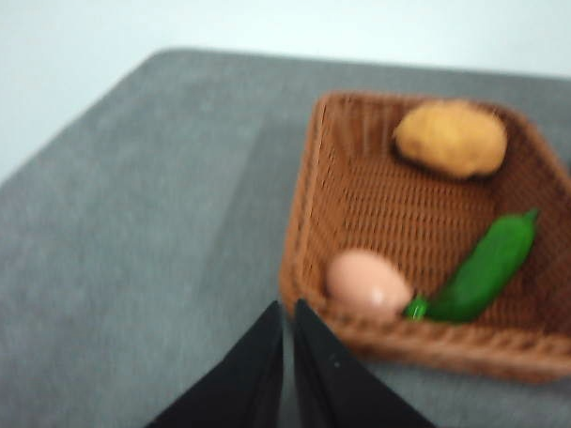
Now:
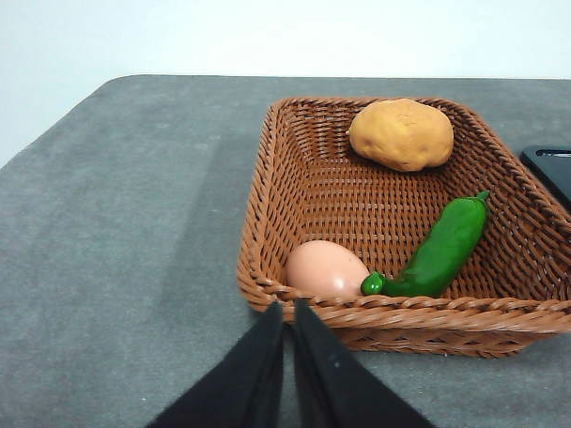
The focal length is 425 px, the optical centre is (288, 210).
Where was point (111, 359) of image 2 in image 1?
[151, 344]
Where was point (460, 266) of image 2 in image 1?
[502, 286]
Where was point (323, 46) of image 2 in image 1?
[373, 33]
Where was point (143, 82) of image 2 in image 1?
[189, 57]
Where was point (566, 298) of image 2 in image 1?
out of view
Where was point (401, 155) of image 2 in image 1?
[449, 162]
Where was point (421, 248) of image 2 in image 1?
[463, 266]
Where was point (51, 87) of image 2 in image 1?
[99, 55]
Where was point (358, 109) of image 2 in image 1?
[407, 108]
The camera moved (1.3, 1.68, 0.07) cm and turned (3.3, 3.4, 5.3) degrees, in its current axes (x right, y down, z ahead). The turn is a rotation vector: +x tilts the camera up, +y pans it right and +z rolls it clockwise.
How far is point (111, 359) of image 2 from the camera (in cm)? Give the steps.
Same point in image 1: (151, 344)
Lens distortion: small
Corrected for the turn = (151, 344) rotated by (-3.3, -3.4, -5.3) degrees = (134, 388)
Shift in y = 388 - 359 = 29 px
Pixels from centre = 388 - 210 = 178 px
Depth = (focal length · move down - pixels from centre · move ahead) / shift = (425 · 1.68 - 178 · 0.07) / 29 = (714 - 12.46) / 29 = 701.54 / 29 = 24.2 cm
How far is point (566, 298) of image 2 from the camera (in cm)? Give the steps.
Same point in image 1: out of view, so can't triangulate
Depth ≈ 23.2 cm
